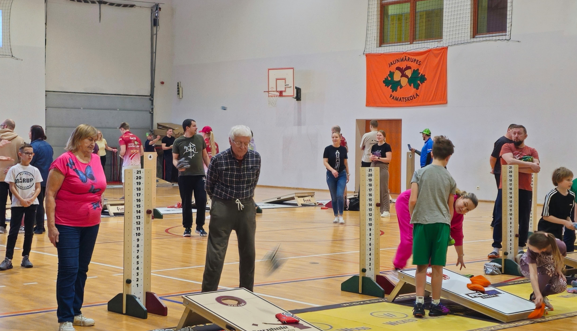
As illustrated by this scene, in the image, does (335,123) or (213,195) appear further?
(335,123)

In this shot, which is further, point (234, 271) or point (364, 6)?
point (364, 6)

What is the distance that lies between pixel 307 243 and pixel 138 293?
190 inches

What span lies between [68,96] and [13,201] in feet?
53.0

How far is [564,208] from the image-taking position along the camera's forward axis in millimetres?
7103

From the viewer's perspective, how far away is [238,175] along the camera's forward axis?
206 inches

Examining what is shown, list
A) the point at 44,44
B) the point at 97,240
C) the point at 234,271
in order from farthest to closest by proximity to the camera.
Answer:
1. the point at 44,44
2. the point at 97,240
3. the point at 234,271

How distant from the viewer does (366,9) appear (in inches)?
775

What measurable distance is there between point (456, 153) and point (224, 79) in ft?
30.4

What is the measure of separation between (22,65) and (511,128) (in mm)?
17288

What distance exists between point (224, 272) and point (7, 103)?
16.0 meters

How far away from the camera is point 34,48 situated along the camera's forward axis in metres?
21.7

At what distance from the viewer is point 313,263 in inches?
333

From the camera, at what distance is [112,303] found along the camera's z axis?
5.76 meters

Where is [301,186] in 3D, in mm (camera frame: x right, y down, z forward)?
(405, 681, 21732)

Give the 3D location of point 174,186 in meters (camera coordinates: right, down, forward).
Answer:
(-3.83, 0.70, 22.71)

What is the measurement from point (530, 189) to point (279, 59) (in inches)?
576

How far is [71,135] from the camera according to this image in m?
5.03

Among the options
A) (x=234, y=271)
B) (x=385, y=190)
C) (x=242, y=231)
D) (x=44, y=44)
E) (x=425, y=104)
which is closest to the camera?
(x=242, y=231)

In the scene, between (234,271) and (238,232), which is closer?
(238,232)

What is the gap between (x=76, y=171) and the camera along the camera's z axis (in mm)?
4941

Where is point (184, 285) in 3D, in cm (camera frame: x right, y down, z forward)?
(-107, 123, 694)

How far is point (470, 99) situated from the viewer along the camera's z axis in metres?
17.7
